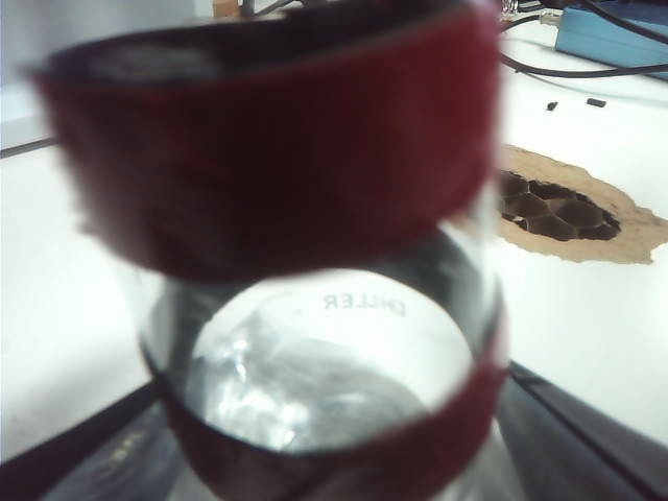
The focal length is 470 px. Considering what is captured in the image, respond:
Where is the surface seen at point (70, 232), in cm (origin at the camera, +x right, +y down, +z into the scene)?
(-12.6, -0.9, 22.1)

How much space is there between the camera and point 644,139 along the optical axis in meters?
0.295

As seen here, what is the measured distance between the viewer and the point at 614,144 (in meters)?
0.288

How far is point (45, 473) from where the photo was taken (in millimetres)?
65

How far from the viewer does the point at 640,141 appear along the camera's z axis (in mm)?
293

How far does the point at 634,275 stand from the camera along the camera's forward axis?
0.595 ft

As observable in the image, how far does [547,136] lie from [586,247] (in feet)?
0.417

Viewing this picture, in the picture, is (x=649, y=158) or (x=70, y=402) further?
(x=649, y=158)

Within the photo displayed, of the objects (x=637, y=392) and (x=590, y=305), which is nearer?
(x=637, y=392)

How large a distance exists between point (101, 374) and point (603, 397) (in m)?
0.157

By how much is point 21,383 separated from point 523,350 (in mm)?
163

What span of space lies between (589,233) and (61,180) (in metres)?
0.260

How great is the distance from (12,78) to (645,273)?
0.331m

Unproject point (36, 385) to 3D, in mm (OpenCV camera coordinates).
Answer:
(-99, 43, 153)

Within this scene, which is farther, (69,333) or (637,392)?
(69,333)

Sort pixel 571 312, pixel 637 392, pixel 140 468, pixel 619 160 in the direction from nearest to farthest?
pixel 140 468, pixel 637 392, pixel 571 312, pixel 619 160

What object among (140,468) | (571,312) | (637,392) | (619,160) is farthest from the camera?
(619,160)

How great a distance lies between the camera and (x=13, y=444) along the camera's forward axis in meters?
0.137

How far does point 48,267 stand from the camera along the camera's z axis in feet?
0.658

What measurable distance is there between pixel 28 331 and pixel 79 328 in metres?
0.018

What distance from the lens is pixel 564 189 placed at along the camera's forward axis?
229mm

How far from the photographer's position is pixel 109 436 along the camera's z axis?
74mm

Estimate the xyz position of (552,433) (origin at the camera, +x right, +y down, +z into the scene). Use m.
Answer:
(0.032, 0.027, 0.072)
